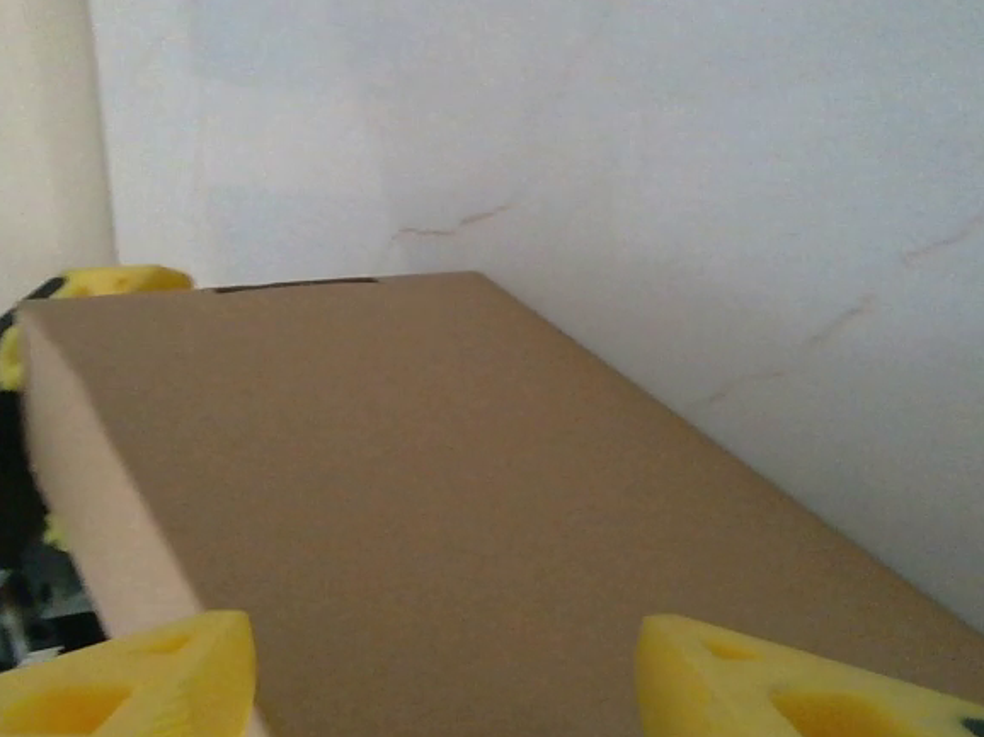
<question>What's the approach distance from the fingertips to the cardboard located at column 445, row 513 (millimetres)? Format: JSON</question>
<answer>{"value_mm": 49}</answer>
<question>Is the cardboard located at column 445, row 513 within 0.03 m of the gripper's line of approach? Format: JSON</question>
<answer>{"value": true}</answer>
